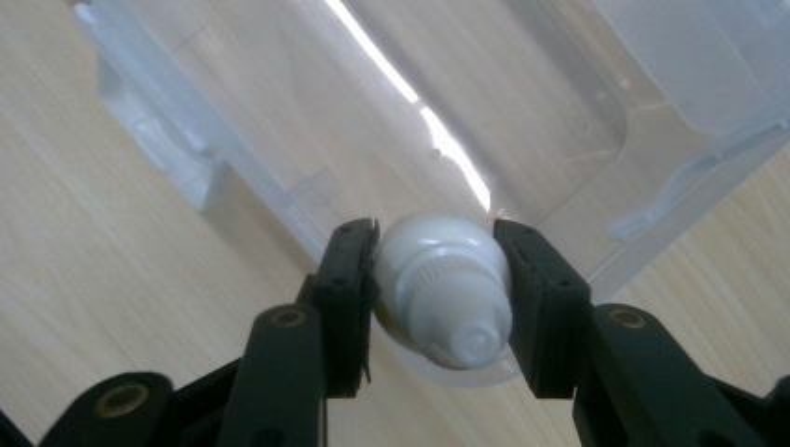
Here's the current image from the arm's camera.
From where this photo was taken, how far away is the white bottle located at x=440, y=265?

3.0 in

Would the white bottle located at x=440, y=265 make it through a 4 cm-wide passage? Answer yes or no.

yes

